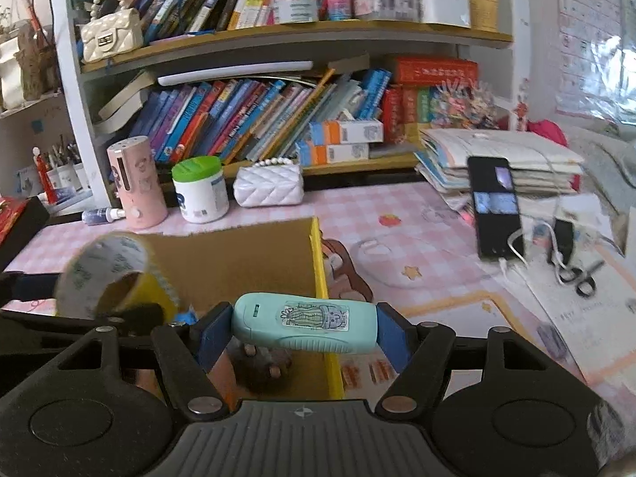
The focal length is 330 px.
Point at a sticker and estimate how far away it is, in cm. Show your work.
Location: (296, 314)
Edge pixels: (280, 313), (348, 318)
Apparent span = sqrt((348 - 280)^2 + (318 - 313)^2) = 68 px
True span: about 2.7 cm
Depth = focal length * true span / apparent span = 330 * 2.7 / 68 = 13.1 cm
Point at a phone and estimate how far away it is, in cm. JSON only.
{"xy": [493, 197], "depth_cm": 42.1}
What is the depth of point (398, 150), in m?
0.695
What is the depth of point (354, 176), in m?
0.682
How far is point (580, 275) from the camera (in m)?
0.337
